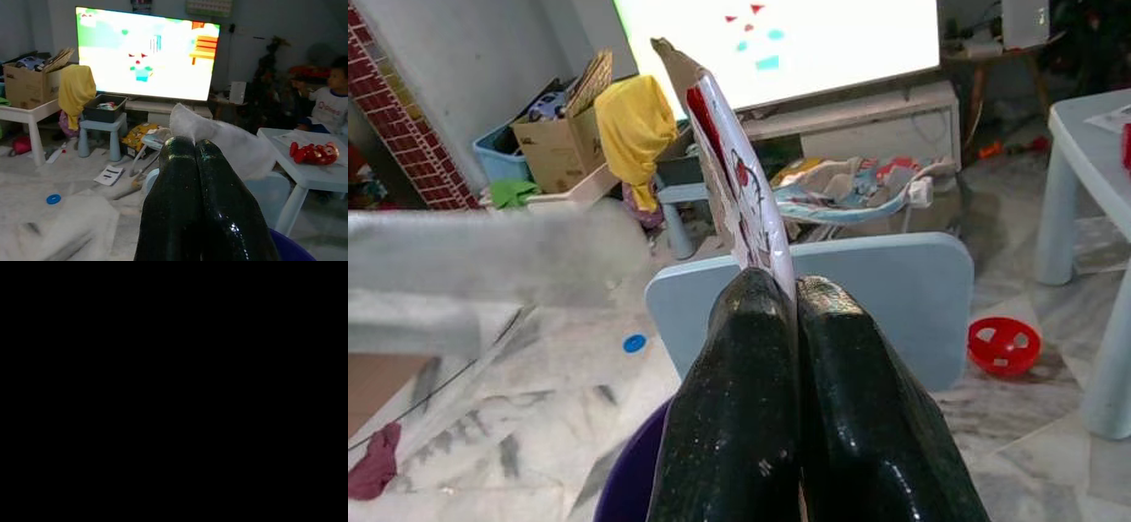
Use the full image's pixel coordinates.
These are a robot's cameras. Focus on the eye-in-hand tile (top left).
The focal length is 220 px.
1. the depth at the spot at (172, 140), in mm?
90 millimetres
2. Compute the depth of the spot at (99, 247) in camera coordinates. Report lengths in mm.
984 millimetres
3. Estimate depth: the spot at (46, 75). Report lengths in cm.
138.1 centimetres
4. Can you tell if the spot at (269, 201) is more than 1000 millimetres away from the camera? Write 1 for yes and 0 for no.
0
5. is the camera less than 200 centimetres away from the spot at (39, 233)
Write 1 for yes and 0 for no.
1
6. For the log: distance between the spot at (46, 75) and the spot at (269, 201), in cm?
143.5 centimetres
